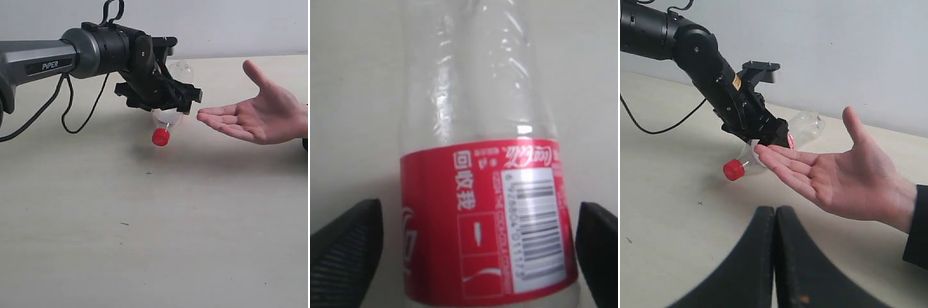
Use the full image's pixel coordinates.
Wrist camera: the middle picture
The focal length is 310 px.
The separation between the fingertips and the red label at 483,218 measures 2.8 centimetres.
